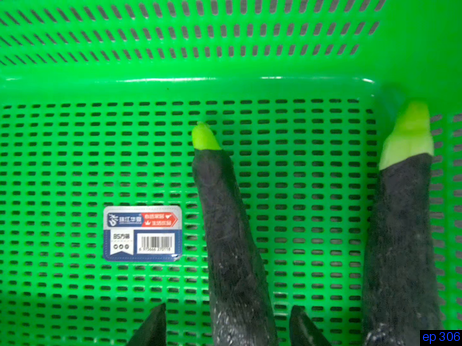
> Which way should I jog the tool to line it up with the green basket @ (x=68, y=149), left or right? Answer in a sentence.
Relative to my fingers, the green basket @ (x=68, y=149) is on my left.
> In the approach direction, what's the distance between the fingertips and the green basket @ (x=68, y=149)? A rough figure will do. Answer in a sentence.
In the pointing direction, the distance still to close between the jaws and the green basket @ (x=68, y=149) is 3 inches.
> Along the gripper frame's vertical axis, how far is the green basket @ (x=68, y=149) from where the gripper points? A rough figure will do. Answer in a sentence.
To line the gripper up with the green basket @ (x=68, y=149) in its own frame, it must move 2 inches up.
